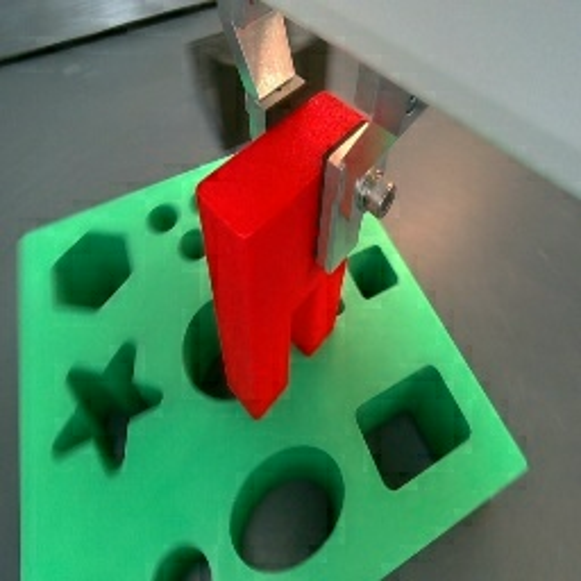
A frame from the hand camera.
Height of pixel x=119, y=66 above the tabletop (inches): 0.0
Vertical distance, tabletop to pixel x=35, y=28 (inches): 0.7
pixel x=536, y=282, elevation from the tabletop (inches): 0.0
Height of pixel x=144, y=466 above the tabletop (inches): 1.9
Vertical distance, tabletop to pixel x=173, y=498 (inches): 1.9
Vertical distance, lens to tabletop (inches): 9.0
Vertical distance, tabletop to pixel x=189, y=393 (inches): 1.9
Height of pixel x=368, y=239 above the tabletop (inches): 1.9
